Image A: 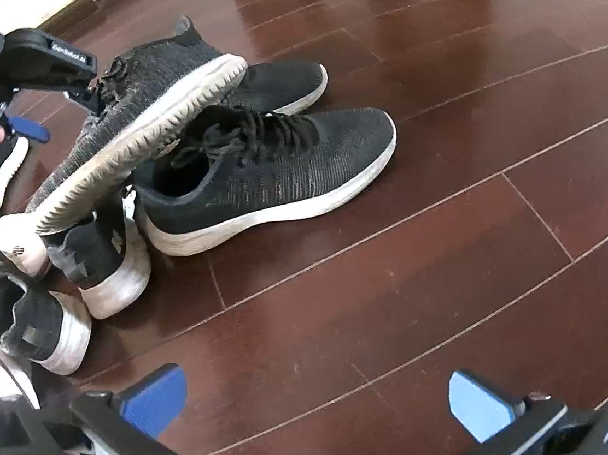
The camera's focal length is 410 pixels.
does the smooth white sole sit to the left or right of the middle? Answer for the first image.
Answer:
left
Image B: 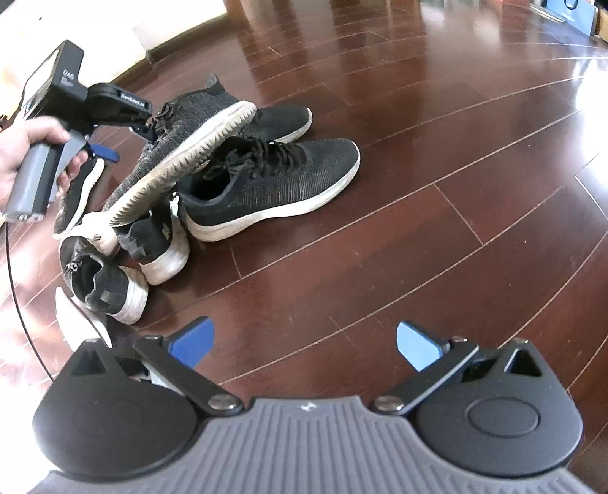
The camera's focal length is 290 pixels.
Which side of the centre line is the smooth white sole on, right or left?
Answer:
left
